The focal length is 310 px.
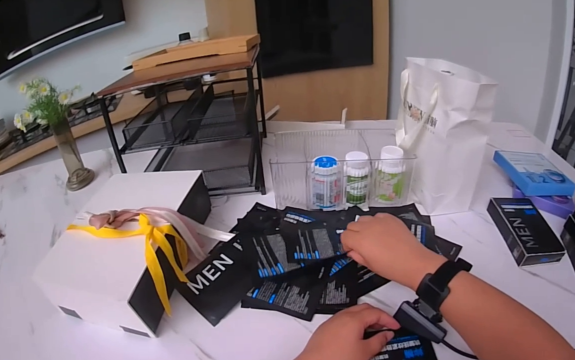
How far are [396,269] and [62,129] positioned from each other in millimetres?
858

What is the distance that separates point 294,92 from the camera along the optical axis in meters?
1.538

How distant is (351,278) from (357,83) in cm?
132.6

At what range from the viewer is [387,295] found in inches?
15.38

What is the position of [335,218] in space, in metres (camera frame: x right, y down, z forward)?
(0.082, 0.066, 0.523)

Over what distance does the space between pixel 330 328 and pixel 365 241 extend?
114mm

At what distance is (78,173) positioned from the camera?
733 mm

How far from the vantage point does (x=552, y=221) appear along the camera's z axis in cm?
42.8

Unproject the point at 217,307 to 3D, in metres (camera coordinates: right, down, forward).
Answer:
(-0.098, 0.173, 0.391)

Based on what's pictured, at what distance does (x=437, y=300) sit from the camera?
28.2 centimetres

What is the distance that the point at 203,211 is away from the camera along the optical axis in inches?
21.85

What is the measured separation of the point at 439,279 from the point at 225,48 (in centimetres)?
57.5

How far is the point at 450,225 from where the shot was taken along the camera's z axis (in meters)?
0.495

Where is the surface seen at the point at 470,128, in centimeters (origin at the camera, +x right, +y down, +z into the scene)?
(30.2, -9.2, 44.2)

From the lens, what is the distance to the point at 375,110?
143.8 centimetres

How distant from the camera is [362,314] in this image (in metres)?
0.306

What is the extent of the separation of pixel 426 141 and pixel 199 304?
0.451 meters

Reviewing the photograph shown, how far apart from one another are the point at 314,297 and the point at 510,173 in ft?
1.788
